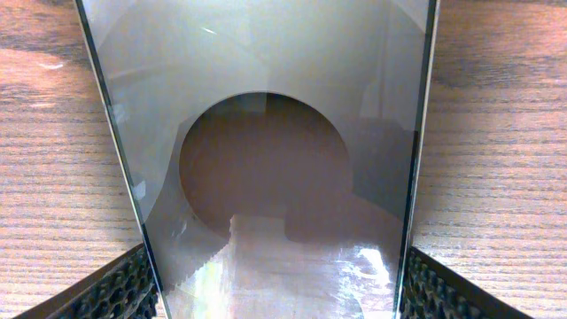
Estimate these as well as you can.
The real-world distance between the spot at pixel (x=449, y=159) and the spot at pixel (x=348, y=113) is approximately 1.3 inches.
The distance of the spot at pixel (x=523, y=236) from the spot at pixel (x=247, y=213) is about 3.4 inches.
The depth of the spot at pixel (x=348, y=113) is 3.0 inches.
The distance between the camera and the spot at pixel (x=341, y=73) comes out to 2.9 inches.
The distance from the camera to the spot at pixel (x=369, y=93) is 2.9 inches.
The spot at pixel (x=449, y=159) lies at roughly 3.2 inches from the camera.
